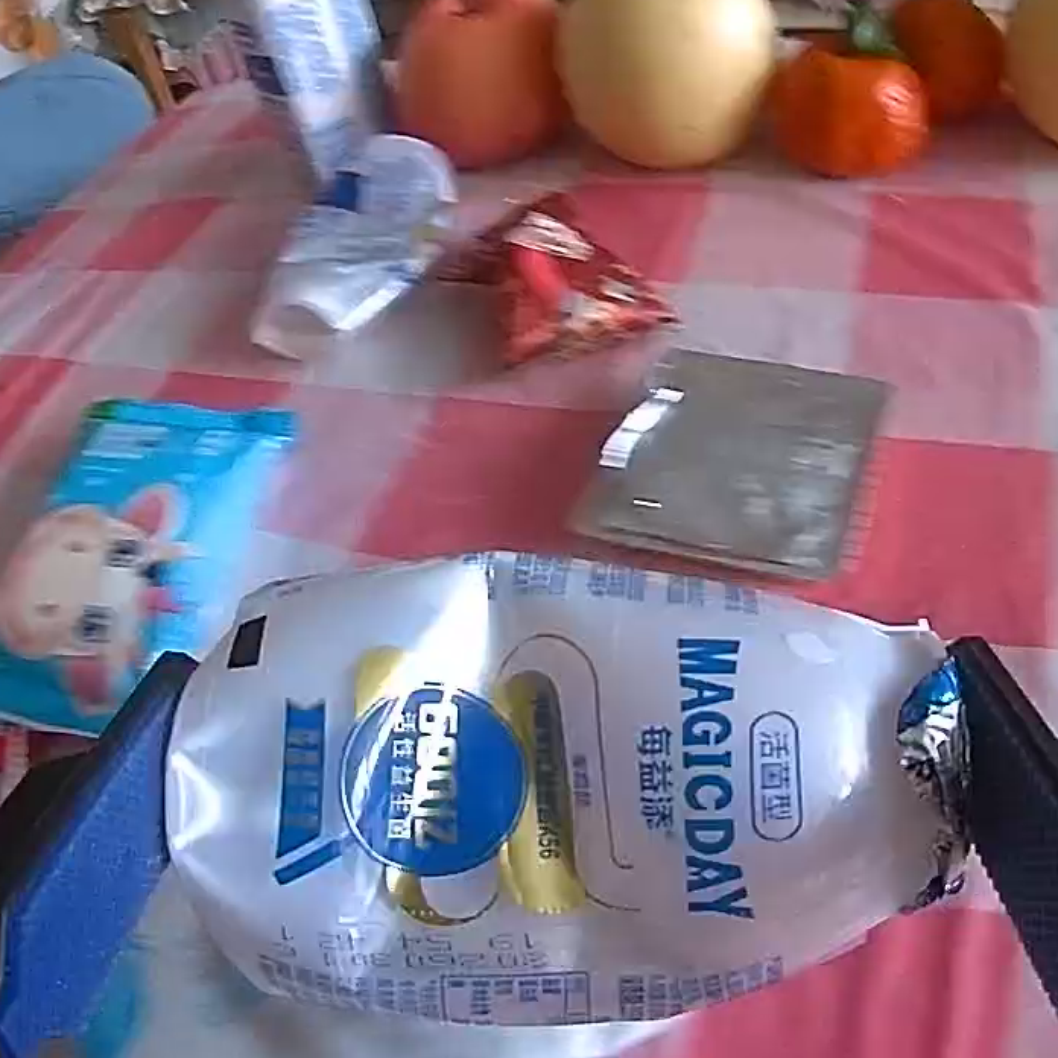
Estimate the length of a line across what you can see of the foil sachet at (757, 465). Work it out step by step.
Real span ≈ 6.1 cm
Opposite edges: (609, 434), (862, 487)
Span in pixels = √((862 − 609)² + (487 − 434)²) = 258 px
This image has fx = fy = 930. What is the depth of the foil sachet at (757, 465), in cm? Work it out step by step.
Distance = focal length × real span ÷ span in pixels = 930 × 6.1 ÷ 258 = 22.0 cm
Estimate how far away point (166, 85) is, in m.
1.513
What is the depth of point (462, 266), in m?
0.286
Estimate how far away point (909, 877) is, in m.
0.092
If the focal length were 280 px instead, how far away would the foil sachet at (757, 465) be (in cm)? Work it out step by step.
Distance = focal length × real span ÷ span in pixels = 280 × 6.1 ÷ 258 = 6.6 cm
